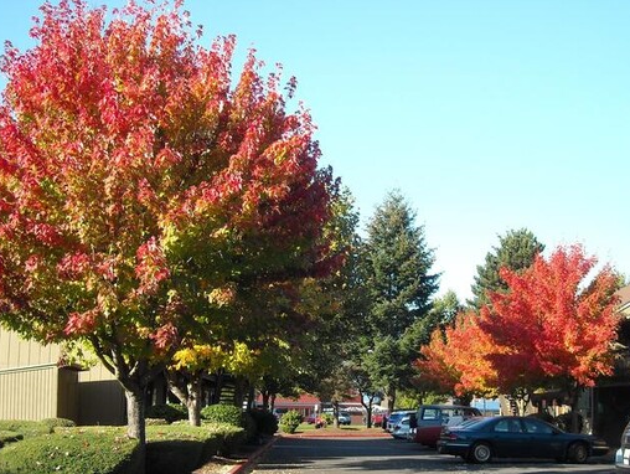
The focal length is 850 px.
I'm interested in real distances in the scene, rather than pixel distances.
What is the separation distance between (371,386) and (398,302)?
713 cm

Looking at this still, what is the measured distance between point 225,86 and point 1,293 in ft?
15.1

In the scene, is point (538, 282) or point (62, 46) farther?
point (538, 282)

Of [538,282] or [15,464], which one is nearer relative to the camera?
[15,464]

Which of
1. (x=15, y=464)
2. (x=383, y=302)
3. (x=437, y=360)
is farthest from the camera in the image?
(x=383, y=302)

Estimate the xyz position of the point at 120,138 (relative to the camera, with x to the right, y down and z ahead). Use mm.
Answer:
(-2784, -1413, 12258)

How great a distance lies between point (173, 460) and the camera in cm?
1432

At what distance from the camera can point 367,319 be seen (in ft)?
201

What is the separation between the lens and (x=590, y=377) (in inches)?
1188

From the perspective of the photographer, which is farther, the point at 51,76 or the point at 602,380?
the point at 602,380

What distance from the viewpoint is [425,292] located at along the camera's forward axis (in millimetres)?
66908

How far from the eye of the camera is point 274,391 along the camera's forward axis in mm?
53790

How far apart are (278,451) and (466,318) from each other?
23285mm

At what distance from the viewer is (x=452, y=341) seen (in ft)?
151

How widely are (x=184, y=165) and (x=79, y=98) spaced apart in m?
1.81

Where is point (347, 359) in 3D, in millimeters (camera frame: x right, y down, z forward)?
(2567, 9542, 65979)

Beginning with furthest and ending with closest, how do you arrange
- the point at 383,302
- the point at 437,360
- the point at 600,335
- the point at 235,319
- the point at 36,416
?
the point at 383,302 → the point at 437,360 → the point at 600,335 → the point at 36,416 → the point at 235,319

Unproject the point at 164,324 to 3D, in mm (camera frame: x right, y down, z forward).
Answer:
(-2238, 1300, 12604)

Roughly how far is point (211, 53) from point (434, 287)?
5542 centimetres

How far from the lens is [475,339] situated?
37289 mm

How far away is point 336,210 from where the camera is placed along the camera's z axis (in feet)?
88.9

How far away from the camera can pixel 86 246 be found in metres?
12.5

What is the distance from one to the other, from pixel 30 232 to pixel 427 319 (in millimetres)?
54245
